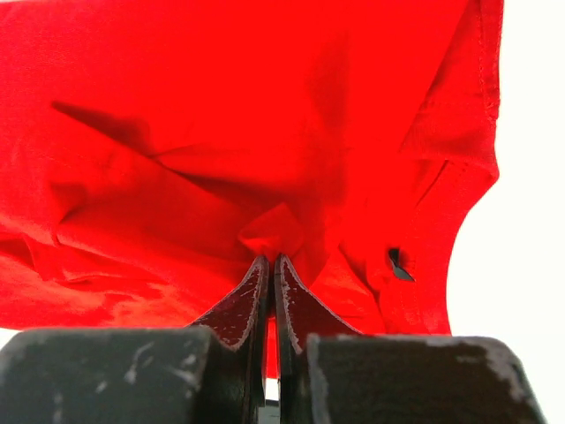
> Let me know how far beyond the surface at (x=373, y=67) the surface at (x=143, y=186) sits along the viewing direction.
Something like 3.8 cm.
> Distance of the surface at (x=152, y=194) from the lens?
The depth is 17.5 cm.
> When you look at this photo, can you tell me which of the two, the surface at (x=498, y=276) or the surface at (x=367, y=154), is positioned farther away from the camera that took it?
The surface at (x=498, y=276) is the farther one.
> At what distance from the camera does the surface at (x=173, y=215) appear?
Looks like 17.6 cm.
> Tell me how far into the scene the surface at (x=552, y=277) sits, measured from the camera.
17.7 cm.
> Length of the straight line joining the surface at (x=152, y=194) and the surface at (x=173, y=215)?
Best guess: 1.5 cm.
> Judging from the image, how far is the surface at (x=373, y=67) from the surface at (x=143, y=186)?
I'd say 12.2 cm.
